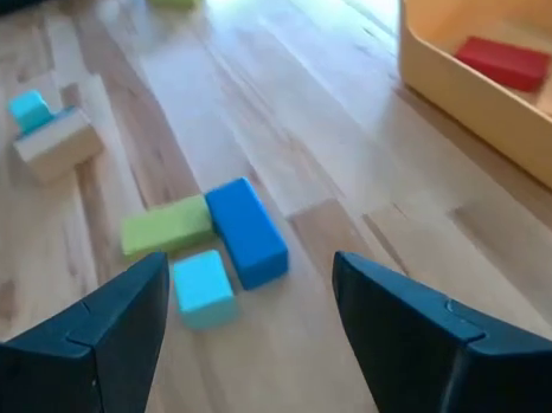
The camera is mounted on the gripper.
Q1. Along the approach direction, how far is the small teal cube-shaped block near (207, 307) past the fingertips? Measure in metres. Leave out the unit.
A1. 0.078

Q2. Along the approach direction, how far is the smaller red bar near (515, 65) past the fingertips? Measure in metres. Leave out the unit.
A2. 0.205

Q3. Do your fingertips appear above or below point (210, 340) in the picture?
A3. above

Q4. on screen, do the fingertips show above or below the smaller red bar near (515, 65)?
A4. below

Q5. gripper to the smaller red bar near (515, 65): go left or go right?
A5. right

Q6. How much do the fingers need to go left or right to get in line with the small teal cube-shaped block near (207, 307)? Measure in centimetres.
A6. left 1.7

